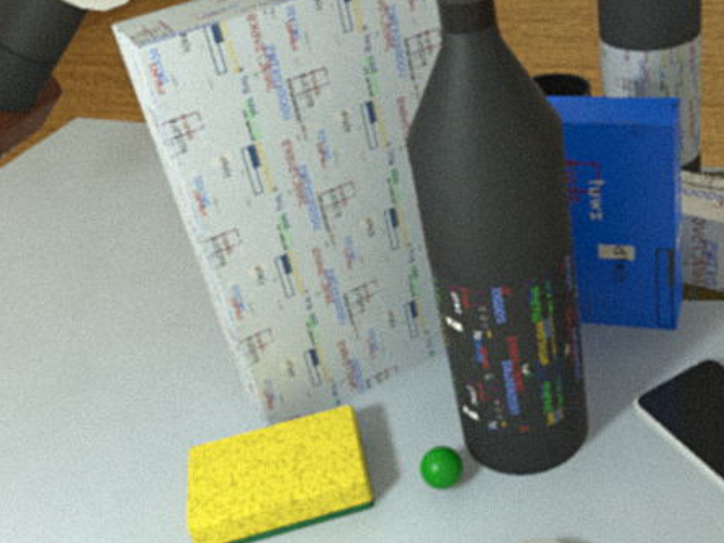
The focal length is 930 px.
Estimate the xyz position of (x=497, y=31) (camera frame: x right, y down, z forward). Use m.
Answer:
(0.070, -0.124, 0.474)

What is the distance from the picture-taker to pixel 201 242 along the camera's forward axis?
60.7cm

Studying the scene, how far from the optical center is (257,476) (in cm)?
62.2

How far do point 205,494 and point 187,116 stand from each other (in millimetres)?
240

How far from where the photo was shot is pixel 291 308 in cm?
64.5

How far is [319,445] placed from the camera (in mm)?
632

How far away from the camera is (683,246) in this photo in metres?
0.711

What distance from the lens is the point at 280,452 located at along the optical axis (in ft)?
2.085

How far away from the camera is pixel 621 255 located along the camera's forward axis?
0.666 meters

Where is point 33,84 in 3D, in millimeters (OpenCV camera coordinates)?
(-212, -123, 646)

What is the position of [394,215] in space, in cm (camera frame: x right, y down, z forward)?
(2.3, -3.9, 64.8)

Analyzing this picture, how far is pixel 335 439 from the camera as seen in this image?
634 millimetres

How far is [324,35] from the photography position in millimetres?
566
